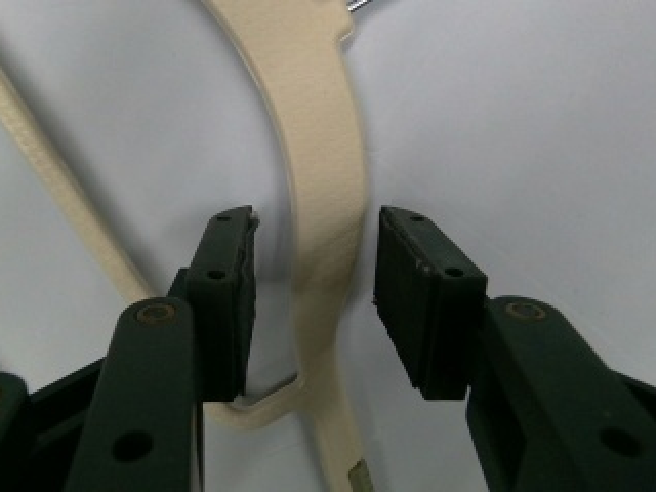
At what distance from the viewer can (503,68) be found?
10.8cm

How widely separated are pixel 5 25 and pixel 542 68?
0.399 feet

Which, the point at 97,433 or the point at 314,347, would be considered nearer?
the point at 97,433

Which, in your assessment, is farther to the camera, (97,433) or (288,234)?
(288,234)

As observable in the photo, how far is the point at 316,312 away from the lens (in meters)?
0.113

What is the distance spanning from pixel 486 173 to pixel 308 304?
0.055m

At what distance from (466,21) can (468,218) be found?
4.6cm

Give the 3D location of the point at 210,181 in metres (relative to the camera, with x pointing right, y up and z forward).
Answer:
(-0.028, 0.015, 0.103)

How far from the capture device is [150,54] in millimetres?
95

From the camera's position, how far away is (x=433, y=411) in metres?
0.128

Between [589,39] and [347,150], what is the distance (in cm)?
6.2

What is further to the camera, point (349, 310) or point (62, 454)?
point (349, 310)

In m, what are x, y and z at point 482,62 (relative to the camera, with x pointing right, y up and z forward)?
(0.036, 0.043, 0.107)

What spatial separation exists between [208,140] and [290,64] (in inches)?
0.99

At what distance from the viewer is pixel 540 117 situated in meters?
0.112

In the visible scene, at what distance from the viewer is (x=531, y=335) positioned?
0.069 metres

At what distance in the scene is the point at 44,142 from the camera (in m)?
0.095

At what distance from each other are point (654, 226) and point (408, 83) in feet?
0.252

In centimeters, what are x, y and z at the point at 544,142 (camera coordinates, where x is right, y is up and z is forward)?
(5.3, 2.5, 11.4)

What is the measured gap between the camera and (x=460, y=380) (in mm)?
82

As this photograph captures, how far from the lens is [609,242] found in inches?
4.86
